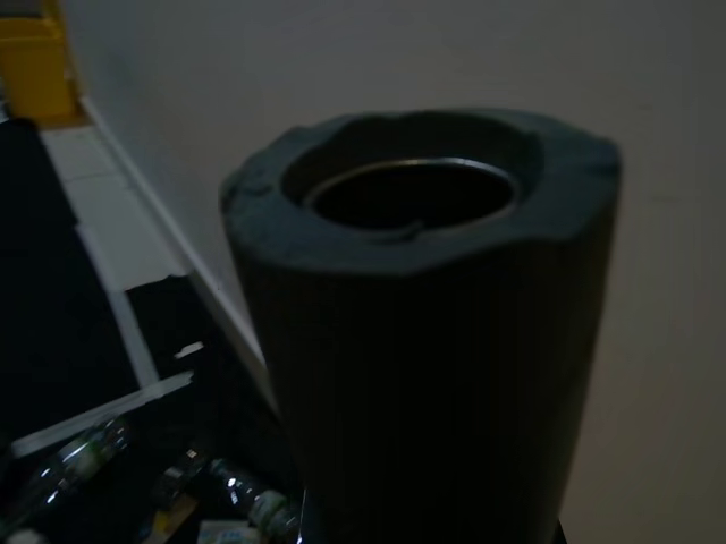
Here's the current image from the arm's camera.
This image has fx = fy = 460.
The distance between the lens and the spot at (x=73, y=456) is 66.4 cm.
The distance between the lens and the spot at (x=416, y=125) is 9.2 cm.
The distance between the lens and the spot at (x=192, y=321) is 93.3 cm.
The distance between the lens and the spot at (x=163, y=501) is 65.3 cm.
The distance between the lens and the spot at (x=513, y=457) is 7.5 cm.
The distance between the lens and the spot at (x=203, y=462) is 70.3 cm.
